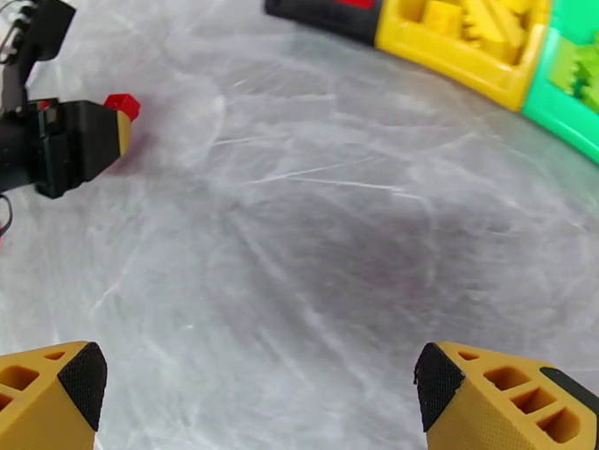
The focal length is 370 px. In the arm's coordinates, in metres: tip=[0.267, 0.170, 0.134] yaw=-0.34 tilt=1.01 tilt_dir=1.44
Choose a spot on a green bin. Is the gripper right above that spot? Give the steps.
Green bin: at (560, 117)
Where the gripper would land: (330, 367)
Error right in the image ≈ 0.178 m
Error up in the image ≈ 0.121 m
Image right, in the arm's axes = (cos(yaw), sin(yaw)) = (cos(-0.34), sin(-0.34)) = (0.943, -0.333)
Image up, in the arm's axes = (-sin(yaw), cos(yaw)) = (0.333, 0.943)
Move = error right * image right + error up * image up = 0.178 * (0.943, -0.333) + 0.121 * (0.333, 0.943) = (0.208, 0.055) m
Target = tip + move = (0.267, 0.170) + (0.208, 0.055) = (0.475, 0.225) m
Length of the move = sqrt(0.208^2 + 0.055^2) = 0.215 m
Lined up (within 0.02 m)? 0.215 >= 0.02, so no
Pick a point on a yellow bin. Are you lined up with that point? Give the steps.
Yellow bin: at (442, 48)
Where the gripper would land: (330, 367)
Error right in the image ≈ 0.108 m
Error up in the image ≈ 0.191 m
Image right, in the arm's axes = (cos(yaw), sin(yaw)) = (cos(-0.34), sin(-0.34)) = (0.943, -0.333)
Image up, in the arm's axes = (-sin(yaw), cos(yaw)) = (0.333, 0.943)
Move = error right * image right + error up * image up = 0.108 * (0.943, -0.333) + 0.191 * (0.333, 0.943) = (0.165, 0.144) m
Target = tip + move = (0.267, 0.170) + (0.165, 0.144) = (0.432, 0.314) m
Length of the move = sqrt(0.165^2 + 0.144^2) = 0.219 m
Lined up (within 0.02 m)? 0.219 >= 0.02, so no
